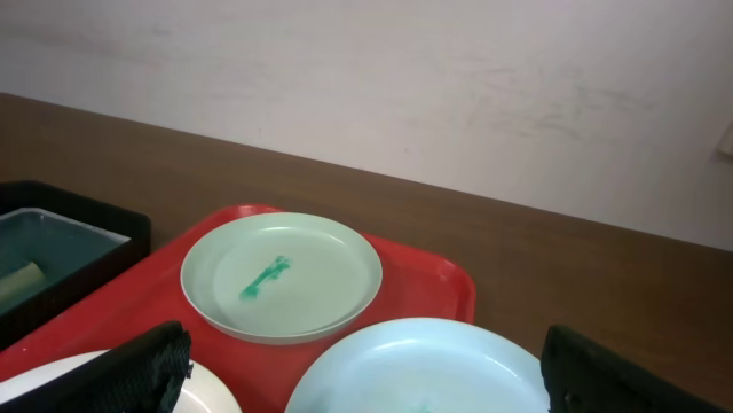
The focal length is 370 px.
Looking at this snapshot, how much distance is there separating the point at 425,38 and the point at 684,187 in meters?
0.438

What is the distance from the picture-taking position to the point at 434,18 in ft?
1.736

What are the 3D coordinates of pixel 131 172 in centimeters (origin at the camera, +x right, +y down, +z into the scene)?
(-33.7, -4.7, 53.6)

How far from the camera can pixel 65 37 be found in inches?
27.15

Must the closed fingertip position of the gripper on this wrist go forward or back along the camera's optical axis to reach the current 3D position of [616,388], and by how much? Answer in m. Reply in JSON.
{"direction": "back", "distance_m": 0.027}

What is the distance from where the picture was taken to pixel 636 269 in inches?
18.96

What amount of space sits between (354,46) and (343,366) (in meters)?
0.469

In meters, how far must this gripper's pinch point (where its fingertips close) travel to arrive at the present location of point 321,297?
0.267

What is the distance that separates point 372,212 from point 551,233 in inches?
10.33

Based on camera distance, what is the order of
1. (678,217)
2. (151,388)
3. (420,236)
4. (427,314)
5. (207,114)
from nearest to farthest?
(151,388), (427,314), (420,236), (678,217), (207,114)

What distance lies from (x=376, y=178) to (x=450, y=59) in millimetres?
219

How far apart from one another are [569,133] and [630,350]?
318 millimetres

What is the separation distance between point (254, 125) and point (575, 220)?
56.6 centimetres

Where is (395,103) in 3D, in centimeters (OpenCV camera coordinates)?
(5.2, -16.1, 59.3)

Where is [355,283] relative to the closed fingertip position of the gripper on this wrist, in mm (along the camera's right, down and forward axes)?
(-7, 44, 279)

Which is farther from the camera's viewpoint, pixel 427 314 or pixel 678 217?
pixel 678 217

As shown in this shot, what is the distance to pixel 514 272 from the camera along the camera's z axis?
1.446ft

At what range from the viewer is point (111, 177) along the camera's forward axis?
1.698 feet

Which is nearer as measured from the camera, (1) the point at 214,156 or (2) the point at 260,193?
(2) the point at 260,193

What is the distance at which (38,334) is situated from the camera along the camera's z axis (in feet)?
0.857

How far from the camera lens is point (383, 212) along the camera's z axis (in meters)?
0.529

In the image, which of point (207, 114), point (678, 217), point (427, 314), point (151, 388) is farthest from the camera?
point (207, 114)

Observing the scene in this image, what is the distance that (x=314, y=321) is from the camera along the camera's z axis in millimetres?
326

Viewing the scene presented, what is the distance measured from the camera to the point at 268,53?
609 millimetres

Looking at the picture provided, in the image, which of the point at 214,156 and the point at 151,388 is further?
the point at 214,156

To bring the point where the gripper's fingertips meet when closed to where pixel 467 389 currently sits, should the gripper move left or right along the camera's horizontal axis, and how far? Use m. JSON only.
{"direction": "right", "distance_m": 0.079}

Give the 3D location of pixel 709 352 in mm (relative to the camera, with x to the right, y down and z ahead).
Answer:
(340, 145, 362)
